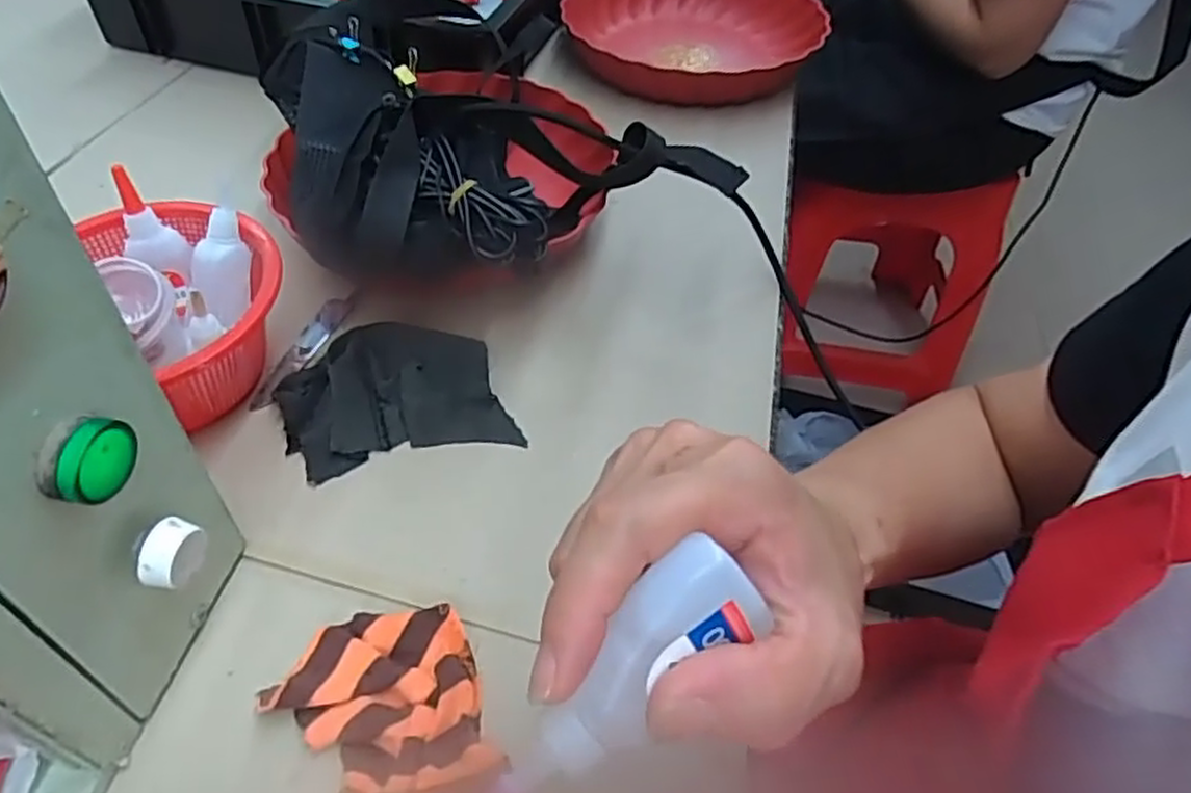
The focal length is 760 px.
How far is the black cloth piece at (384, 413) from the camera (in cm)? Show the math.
Edges: (272, 400), (488, 360)
Real size ≈ 12.8 cm
Size in the image = sqrt((488 - 272)^2 + (400 - 360)^2) = 220 px
Distance from the camera = focal length * real size / size in the image = 760 * 12.8 / 220 = 44.2 cm
